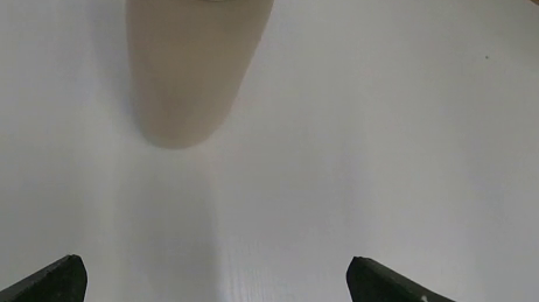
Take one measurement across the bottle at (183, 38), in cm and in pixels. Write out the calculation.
True size ≈ 5.4 cm
Endpoints: (127, 38), (259, 38)
Apparent size = 259 − 127 = 132 px
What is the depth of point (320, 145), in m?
0.30
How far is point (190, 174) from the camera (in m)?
0.29
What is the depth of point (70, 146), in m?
0.28
